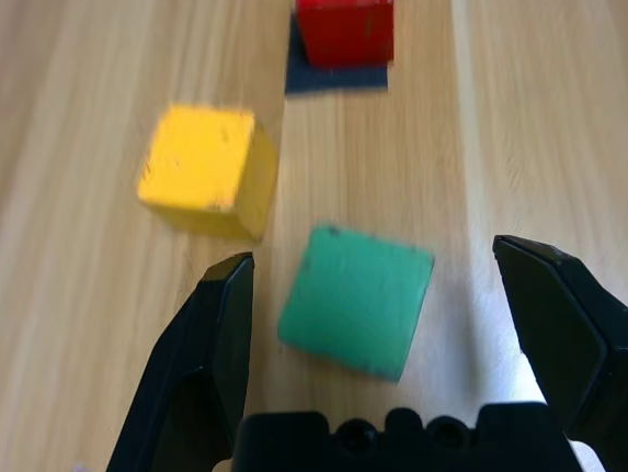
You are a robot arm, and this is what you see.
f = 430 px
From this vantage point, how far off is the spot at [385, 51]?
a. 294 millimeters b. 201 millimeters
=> b
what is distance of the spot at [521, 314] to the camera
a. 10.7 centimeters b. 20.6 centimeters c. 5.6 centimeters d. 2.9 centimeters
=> a
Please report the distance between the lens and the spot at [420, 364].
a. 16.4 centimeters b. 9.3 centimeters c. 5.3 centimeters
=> a
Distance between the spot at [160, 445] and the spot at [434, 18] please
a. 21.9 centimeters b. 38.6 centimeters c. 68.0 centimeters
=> a
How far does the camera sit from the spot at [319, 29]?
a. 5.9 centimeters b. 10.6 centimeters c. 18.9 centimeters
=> c
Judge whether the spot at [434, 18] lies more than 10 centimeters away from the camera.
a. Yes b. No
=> a
